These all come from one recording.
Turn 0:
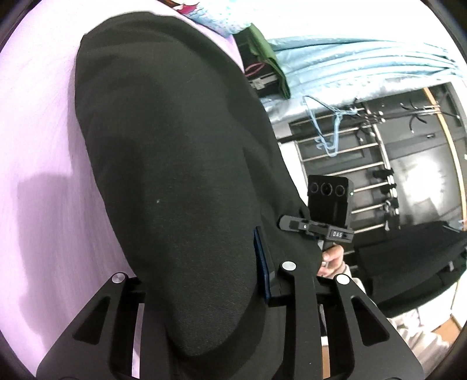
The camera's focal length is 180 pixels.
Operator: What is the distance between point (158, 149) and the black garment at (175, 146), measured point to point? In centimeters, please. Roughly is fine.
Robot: 1 cm
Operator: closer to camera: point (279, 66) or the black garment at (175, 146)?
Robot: the black garment at (175, 146)
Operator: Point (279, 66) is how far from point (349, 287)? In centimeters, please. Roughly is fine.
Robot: 87 cm
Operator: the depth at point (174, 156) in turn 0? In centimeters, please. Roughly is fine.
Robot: 9 cm
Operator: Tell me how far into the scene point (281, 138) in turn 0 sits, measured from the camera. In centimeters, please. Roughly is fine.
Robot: 78 cm
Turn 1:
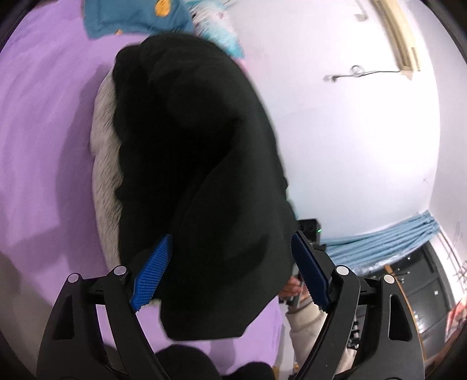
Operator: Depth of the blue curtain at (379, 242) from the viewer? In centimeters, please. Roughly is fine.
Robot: 142 cm
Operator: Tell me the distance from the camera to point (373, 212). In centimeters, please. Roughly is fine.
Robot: 158 cm
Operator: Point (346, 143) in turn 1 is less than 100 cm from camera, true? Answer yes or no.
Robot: no
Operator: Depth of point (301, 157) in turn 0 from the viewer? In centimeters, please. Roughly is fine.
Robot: 109 cm
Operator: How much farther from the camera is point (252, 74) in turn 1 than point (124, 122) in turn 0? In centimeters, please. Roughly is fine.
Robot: 115 cm
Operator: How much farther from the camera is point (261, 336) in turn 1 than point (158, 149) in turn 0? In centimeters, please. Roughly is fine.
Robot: 69 cm
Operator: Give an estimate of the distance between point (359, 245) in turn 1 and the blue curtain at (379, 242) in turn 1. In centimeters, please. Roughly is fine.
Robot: 27 cm
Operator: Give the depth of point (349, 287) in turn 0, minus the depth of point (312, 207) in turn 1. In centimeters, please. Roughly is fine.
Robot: -170 cm
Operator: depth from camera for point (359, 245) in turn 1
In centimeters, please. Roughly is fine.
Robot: 155 cm
